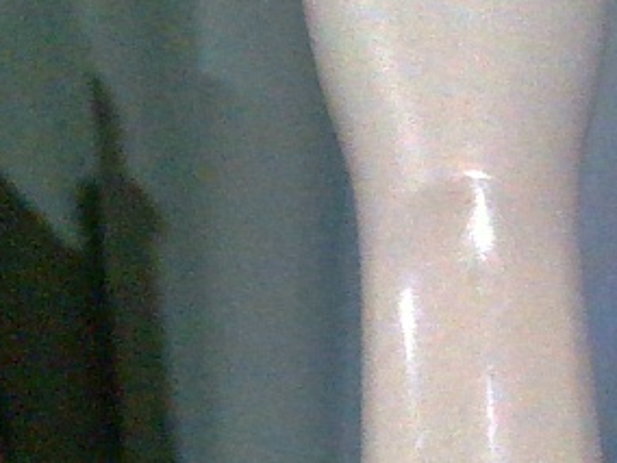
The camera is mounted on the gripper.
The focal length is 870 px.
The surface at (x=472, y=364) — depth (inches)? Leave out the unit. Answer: 2.9
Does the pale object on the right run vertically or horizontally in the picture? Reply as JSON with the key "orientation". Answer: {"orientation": "vertical"}
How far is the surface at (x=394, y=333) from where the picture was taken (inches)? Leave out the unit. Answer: 3.2
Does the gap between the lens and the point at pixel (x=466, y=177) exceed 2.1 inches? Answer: yes
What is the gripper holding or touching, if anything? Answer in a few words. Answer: Can't tell; no clear grip visible
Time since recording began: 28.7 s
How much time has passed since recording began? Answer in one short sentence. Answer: 28.7 seconds have passed since recording began.
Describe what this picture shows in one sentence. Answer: A blurry, grainy close-up of a smooth, pale cream object that narrows in the middle, against a grey-blue background with a dark shadow-like shape at the left.
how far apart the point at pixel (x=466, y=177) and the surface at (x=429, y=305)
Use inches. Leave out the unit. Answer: 0.5
